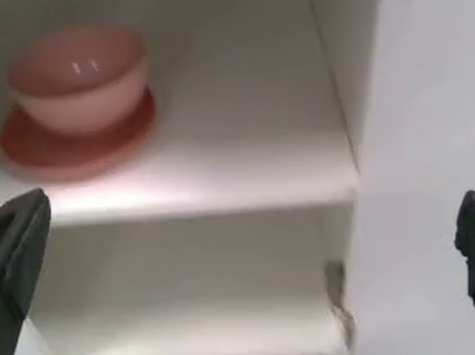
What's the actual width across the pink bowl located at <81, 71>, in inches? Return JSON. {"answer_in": 5.4}
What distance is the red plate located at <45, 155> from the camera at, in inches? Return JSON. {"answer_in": 19.7}
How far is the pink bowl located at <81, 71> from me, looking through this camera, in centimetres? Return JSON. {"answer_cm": 56.0}
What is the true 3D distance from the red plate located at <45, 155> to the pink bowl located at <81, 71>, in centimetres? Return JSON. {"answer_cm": 11.4}
